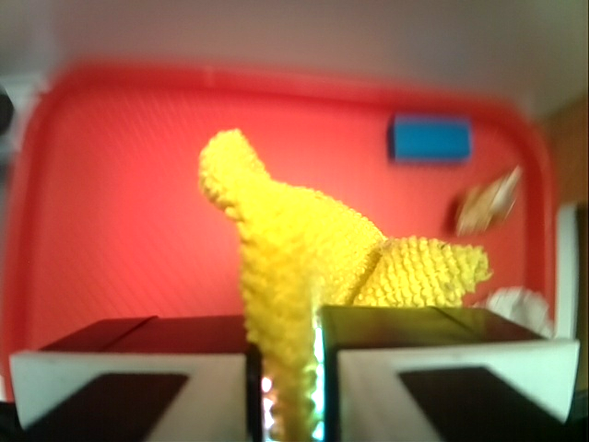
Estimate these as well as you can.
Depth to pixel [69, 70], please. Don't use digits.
Two hundred eighteen millimetres

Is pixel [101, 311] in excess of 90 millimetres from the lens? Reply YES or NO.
YES

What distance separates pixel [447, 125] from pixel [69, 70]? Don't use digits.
Two hundred ninety-three millimetres

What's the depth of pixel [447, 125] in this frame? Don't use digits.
Two hundred twenty-eight millimetres

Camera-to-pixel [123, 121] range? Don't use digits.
Two hundred nineteen millimetres

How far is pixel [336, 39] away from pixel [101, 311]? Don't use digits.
Two hundred sixty-seven millimetres

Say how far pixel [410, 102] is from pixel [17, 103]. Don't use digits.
Three hundred eight millimetres

